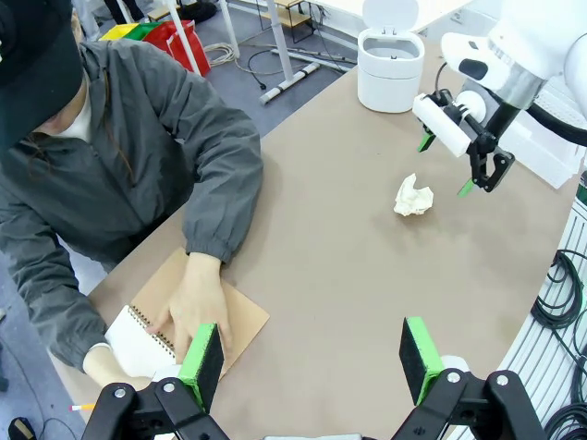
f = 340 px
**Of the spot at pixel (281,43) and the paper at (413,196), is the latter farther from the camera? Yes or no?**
no

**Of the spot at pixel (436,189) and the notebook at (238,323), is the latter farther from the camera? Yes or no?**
no

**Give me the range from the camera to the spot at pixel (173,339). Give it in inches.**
19.0 inches

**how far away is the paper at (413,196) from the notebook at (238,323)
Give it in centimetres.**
35.1 centimetres

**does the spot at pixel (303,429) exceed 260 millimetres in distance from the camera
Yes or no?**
yes

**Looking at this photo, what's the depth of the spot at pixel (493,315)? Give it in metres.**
0.444 metres

